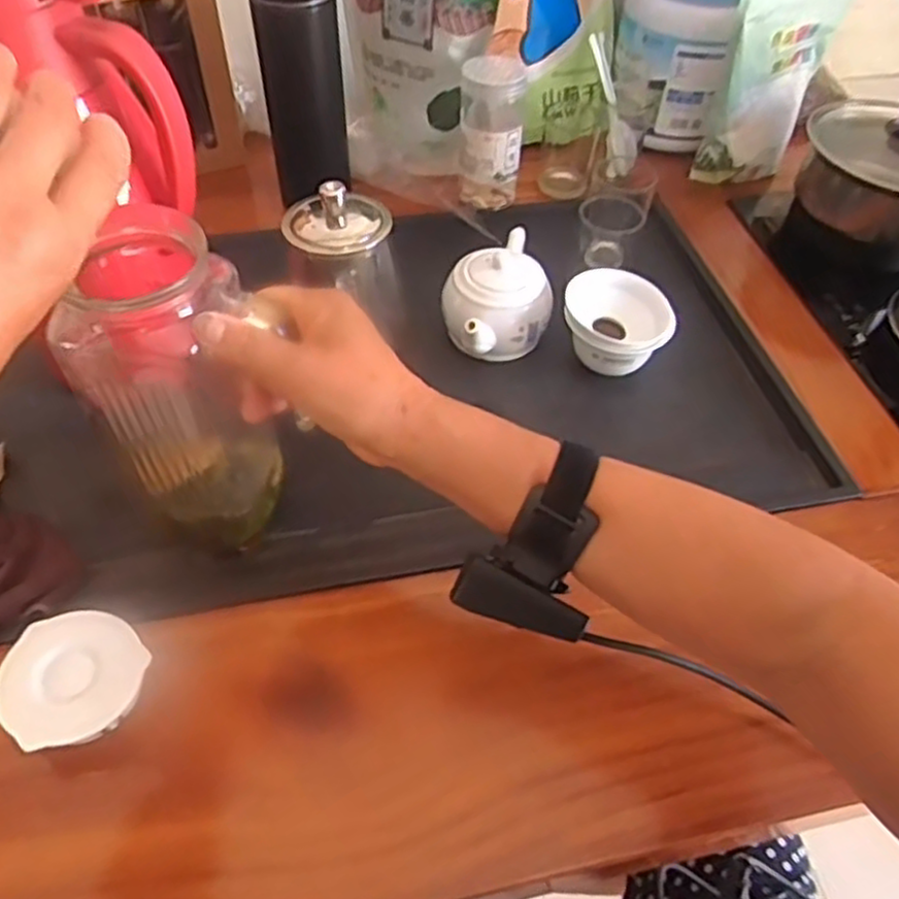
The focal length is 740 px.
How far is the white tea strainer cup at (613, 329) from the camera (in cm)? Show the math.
Opposite edges: (565, 322), (676, 322)
True size ≈ 8.2 cm
Apparent size = 676 - 565 = 111 px
Distance from the camera = focal length × true size / apparent size = 740 × 8.2 / 111 = 54.7 cm
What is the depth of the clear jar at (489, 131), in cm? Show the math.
Opposite edges: (495, 55), (491, 210)
True size ≈ 13.0 cm
Apparent size = √((495 - 491)² + (210 - 55)²) = 155 px
Distance from the camera = focal length × true size / apparent size = 740 × 13.0 / 155 = 62.1 cm
